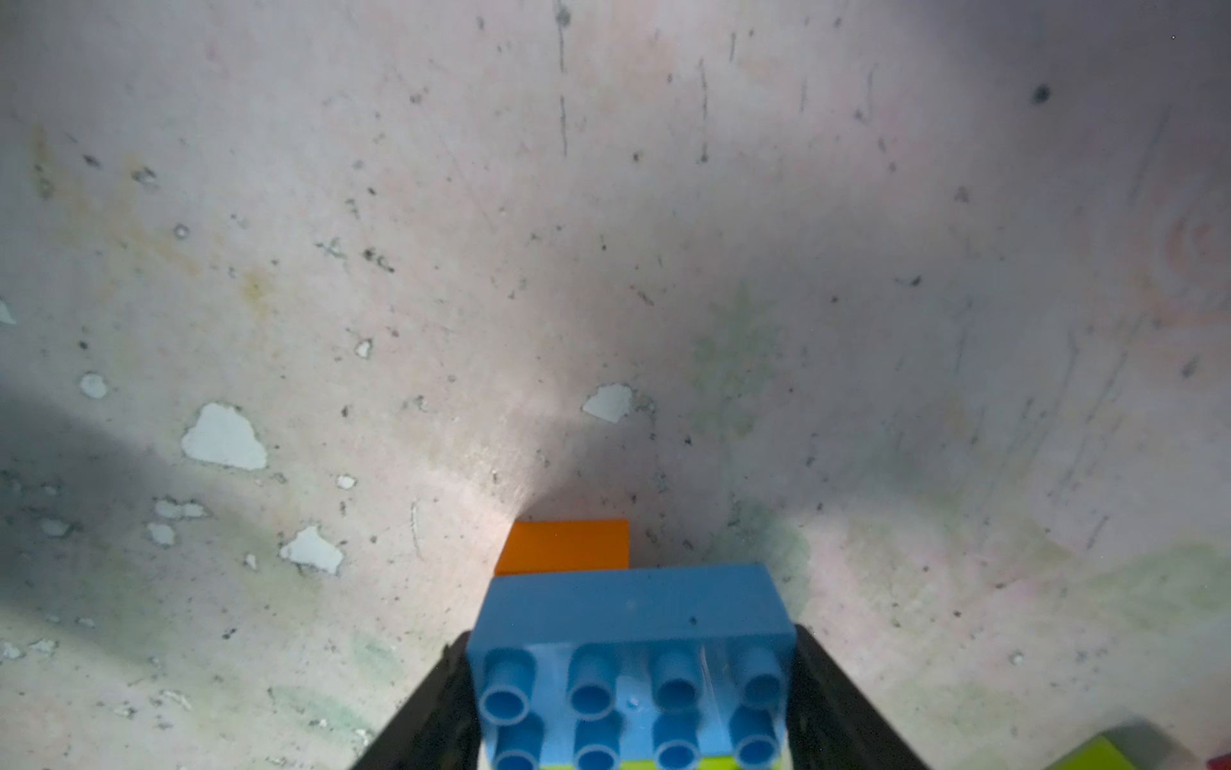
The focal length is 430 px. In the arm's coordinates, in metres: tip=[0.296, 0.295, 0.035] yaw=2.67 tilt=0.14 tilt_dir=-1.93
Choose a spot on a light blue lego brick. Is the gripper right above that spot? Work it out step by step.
Light blue lego brick: at (660, 653)
Spot straight below the gripper: (624, 644)
Error right in the picture ~ 0.007 m
Error up in the picture ~ 0.013 m, ignoring height (the point only appears below the landing spot because of the viewpoint)
Picture right, in the arm's axes = (cos(yaw), sin(yaw)) = (cos(2.67), sin(2.67)) = (-0.891, 0.454)
Picture up, in the arm's axes = (-sin(yaw), cos(yaw)) = (-0.454, -0.891)
Move = error right * picture right + error up * picture up = 0.007 * (-0.891, 0.454) + 0.013 * (-0.454, -0.891) = (-0.012, -0.008) m
Goal = tip + move = (0.296, 0.295) + (-0.012, -0.008) = (0.284, 0.287) m
Distance to move = sqrt((-0.012)**2 + (-0.008)**2) = 0.014 m
Lined up (within 0.02 m)? 0.014 < 0.02, so yes
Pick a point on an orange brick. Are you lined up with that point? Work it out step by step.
Orange brick: at (545, 547)
Spot straight below the gripper: (624, 644)
Error right in the picture ~ -0.020 m
Error up in the picture ~ 0.012 m
Picture right, in the arm's axes = (cos(yaw), sin(yaw)) = (cos(2.67), sin(2.67)) = (-0.891, 0.454)
Picture up, in the arm's axes = (-sin(yaw), cos(yaw)) = (-0.454, -0.891)
Move = error right * picture right + error up * picture up = -0.020 * (-0.891, 0.454) + 0.012 * (-0.454, -0.891) = (0.012, -0.020) m
Goal = tip + move = (0.296, 0.295) + (0.012, -0.020) = (0.308, 0.275) m
Distance to move = sqrt(0.012**2 + (-0.020)**2) = 0.023 m
Lined up (within 0.02 m)? 0.023 >= 0.02, so no
